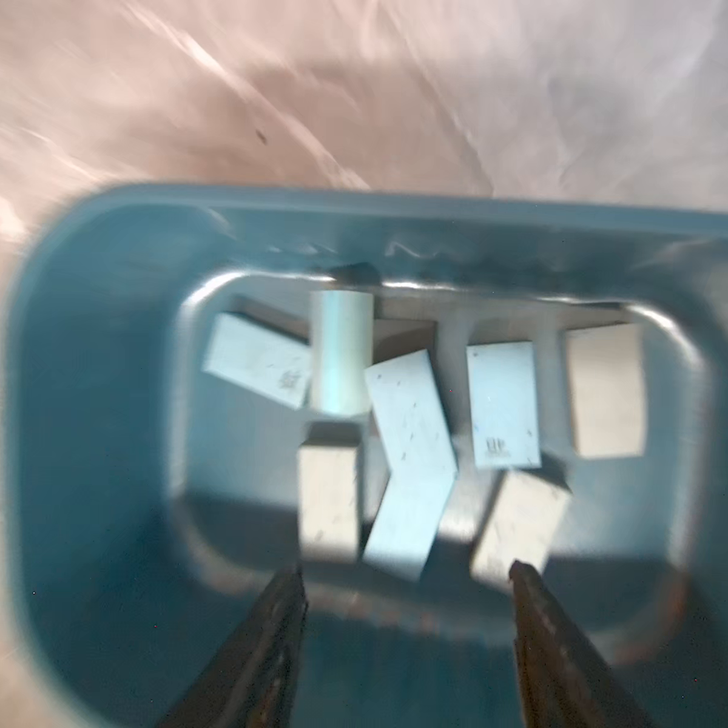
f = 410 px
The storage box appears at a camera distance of six inches.
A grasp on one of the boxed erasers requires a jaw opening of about one inch.
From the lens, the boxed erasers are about six inches away.
